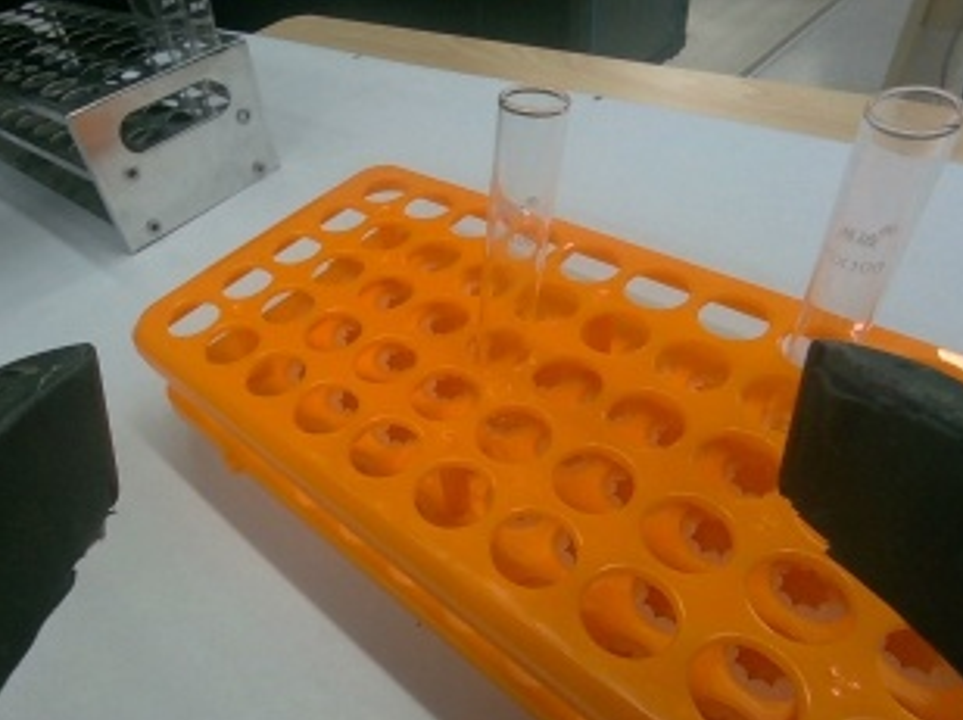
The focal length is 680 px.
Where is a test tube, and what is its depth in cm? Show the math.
Location: (914, 116)
Edges: (832, 210), (907, 242)
Apparent span = √((907 − 832)² + (242 − 210)²) = 82 px
True span ≈ 1.5 cm
Distance from the camera = focal length × true span / apparent span = 680 × 1.5 / 82 = 12.4 cm
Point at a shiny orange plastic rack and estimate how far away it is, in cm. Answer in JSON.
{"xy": [537, 484], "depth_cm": 15.3}
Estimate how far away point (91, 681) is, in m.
0.187
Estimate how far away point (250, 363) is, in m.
0.198
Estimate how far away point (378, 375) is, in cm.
19.2
